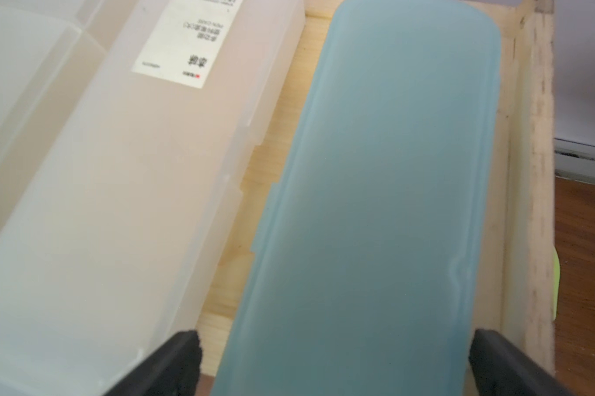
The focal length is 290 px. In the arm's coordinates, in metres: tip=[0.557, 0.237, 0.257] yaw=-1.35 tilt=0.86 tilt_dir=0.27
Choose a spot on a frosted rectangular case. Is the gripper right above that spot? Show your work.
Frosted rectangular case: pixel (146, 155)
Where the gripper would land: (326, 348)
Error right in the picture ~ -0.076 m
Error up in the picture ~ 0.066 m
Picture right, in the arm's axes = (cos(yaw), sin(yaw)) = (cos(-1.35), sin(-1.35)) = (0.219, -0.976)
Picture up, in the arm's axes = (-sin(yaw), cos(yaw)) = (0.976, 0.219)
Move = error right * picture right + error up * picture up = -0.076 * (0.219, -0.976) + 0.066 * (0.976, 0.219) = (0.048, 0.089) m
Target = tip + move = (0.557, 0.237) + (0.048, 0.089) = (0.605, 0.326) m
Distance to move = sqrt(0.048**2 + 0.089**2) = 0.101 m
Lined up (within 0.02 m)? 0.101 >= 0.02, so no
